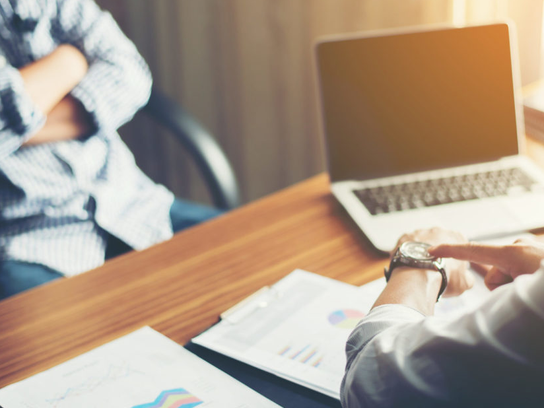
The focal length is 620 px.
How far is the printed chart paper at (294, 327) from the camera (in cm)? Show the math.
Opposite edges: (191, 340), (339, 398)
Actual span ≈ 21.4 cm
Span in pixels = sqrt((339 - 191)^2 + (398 - 340)^2) = 159 px
Depth = focal length * actual span / span in pixels = 620 * 21.4 / 159 = 83.4 cm
